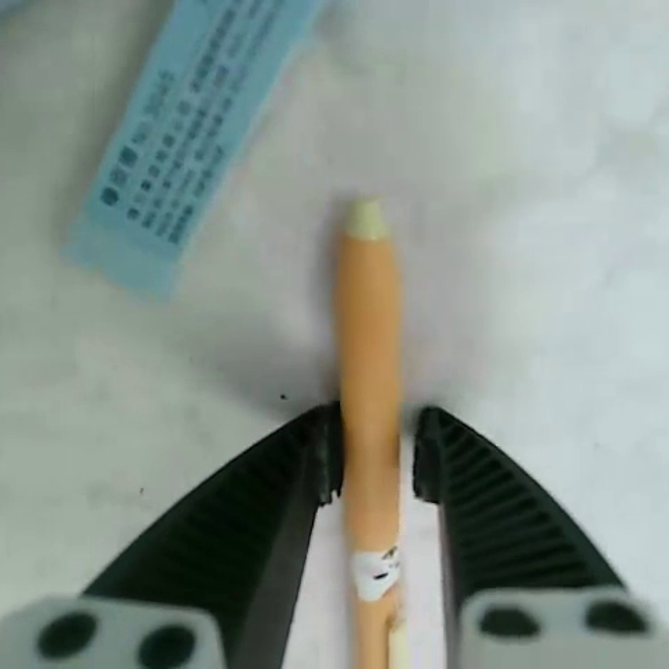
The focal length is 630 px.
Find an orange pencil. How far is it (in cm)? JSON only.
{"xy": [370, 321], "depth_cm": 11.7}
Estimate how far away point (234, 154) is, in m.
0.101
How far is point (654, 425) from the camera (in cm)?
12.4
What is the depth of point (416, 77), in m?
0.100
